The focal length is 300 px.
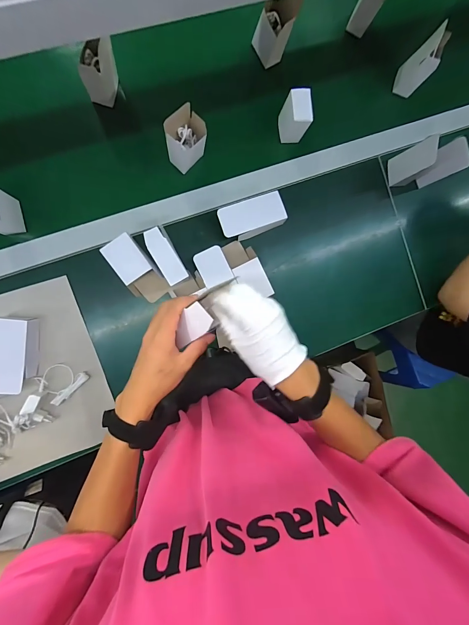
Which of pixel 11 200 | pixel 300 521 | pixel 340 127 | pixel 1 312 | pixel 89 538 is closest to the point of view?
pixel 300 521

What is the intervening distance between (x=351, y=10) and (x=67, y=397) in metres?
1.089

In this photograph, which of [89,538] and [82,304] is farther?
[82,304]

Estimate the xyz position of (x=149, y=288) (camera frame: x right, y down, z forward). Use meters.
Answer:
(-0.183, -0.051, 0.655)

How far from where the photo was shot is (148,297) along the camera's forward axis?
658mm

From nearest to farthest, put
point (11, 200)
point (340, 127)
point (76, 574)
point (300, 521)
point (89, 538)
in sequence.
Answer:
point (300, 521) → point (76, 574) → point (89, 538) → point (11, 200) → point (340, 127)

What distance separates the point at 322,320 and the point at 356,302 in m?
0.112

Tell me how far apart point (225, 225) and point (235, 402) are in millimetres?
370

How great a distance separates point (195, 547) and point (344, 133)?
942mm

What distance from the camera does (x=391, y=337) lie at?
1122 millimetres

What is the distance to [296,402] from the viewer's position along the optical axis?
36.4cm

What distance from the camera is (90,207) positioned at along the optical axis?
0.839 metres

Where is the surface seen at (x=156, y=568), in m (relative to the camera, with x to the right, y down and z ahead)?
(-0.061, 0.199, 0.235)

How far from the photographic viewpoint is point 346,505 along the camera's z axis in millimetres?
260

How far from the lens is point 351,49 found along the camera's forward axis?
29.89 inches

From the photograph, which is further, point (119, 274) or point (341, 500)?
point (119, 274)

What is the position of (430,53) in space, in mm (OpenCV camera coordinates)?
(435, -576, 673)

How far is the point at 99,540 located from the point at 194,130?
687 mm

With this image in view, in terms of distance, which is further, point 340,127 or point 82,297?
point 340,127

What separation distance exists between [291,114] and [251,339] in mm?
550

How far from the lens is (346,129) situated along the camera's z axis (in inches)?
32.07

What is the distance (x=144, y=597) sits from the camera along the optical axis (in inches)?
8.62

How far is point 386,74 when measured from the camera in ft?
2.538
